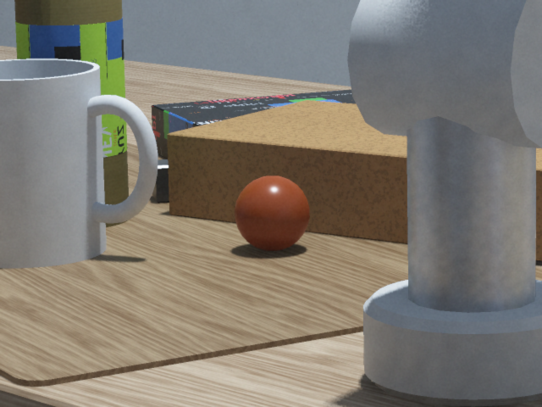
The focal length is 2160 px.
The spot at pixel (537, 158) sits 112.7 cm from the camera.
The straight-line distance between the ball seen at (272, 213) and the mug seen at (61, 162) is 11.2 cm.
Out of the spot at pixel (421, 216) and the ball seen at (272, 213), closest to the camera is the spot at pixel (421, 216).
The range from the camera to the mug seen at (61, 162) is 111.4 cm.
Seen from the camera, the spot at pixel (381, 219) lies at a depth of 116.0 cm.
